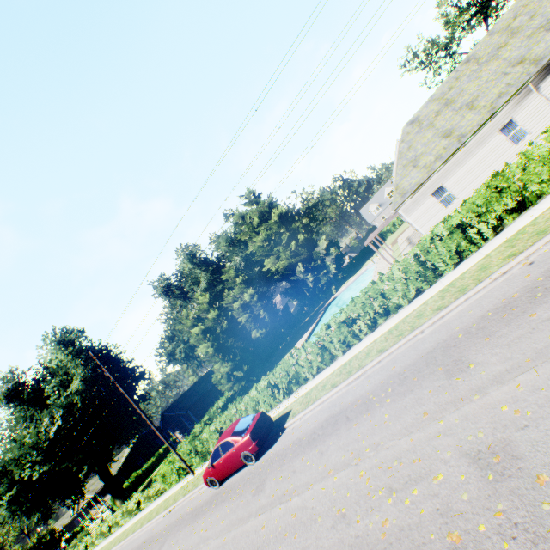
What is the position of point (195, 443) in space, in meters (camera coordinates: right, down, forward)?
(-5.87, 12.41, 20.31)

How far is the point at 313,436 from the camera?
9734mm

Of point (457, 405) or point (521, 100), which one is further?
point (521, 100)

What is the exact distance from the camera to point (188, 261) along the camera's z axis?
167 feet

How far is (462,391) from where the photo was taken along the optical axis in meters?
5.84

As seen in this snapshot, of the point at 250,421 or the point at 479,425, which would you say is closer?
the point at 479,425

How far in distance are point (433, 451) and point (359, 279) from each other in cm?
3729

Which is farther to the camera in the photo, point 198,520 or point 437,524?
point 198,520

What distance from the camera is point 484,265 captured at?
9.58 m

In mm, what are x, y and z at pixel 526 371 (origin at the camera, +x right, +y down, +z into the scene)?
(4570, 1758, 5000)

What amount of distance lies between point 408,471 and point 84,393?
36639mm

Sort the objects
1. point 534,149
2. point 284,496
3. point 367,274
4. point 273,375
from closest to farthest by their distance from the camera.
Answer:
point 284,496 → point 534,149 → point 273,375 → point 367,274

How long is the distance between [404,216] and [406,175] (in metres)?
3.16

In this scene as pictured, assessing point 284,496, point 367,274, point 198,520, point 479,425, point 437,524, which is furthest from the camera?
point 367,274

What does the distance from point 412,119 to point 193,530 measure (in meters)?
30.0

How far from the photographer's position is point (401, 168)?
2134 cm

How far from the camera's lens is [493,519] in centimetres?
362

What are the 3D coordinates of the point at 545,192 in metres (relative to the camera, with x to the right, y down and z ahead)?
(9.90, -3.01, 10.07)

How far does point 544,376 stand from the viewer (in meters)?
4.64

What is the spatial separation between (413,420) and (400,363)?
292 cm

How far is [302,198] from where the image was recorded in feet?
166

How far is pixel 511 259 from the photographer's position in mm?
8453

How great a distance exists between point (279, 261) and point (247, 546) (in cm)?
4081
